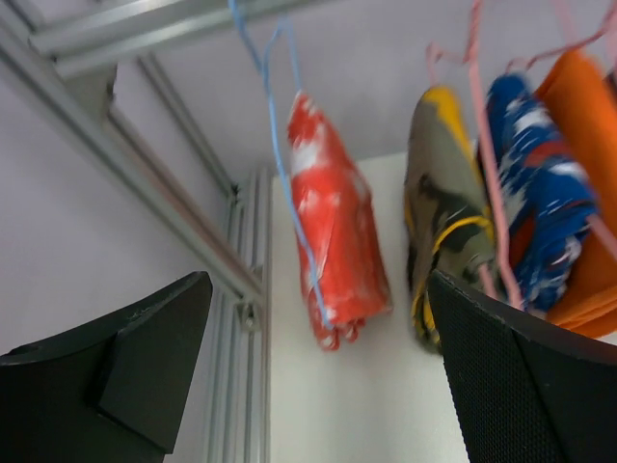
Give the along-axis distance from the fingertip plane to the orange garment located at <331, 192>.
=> Approx. 21.5 cm.
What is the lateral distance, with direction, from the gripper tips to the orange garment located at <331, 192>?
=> 1.6 cm right or so.
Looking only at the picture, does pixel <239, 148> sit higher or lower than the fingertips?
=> In the picture, pixel <239, 148> appears higher than the fingertips.
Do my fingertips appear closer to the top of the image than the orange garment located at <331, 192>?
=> No.
